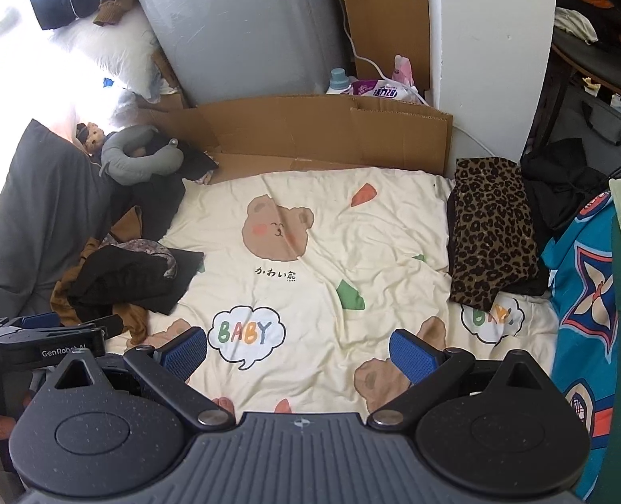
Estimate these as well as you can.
Could you estimate how far the spot at [308, 313] is from the camera?
59.7cm
Check whether the distance from the camera to the spot at [511, 313] is below 74cm. Write 1 for yes and 0 for no.
1
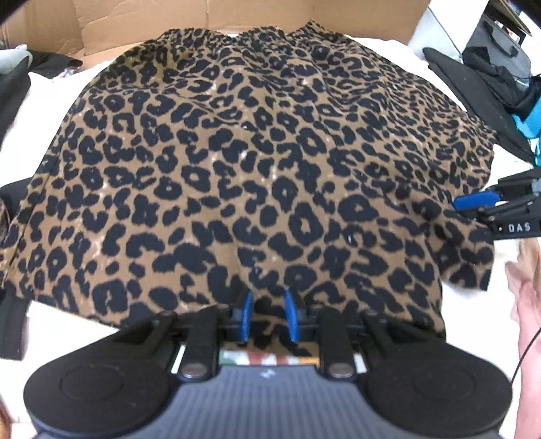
Could you estimate how far the spot at [121, 200] is from the camera?
17.3cm
Check whether the distance from the camera to the spot at [384, 260] is below 40cm. Write 1 for yes and 0 for no.
1
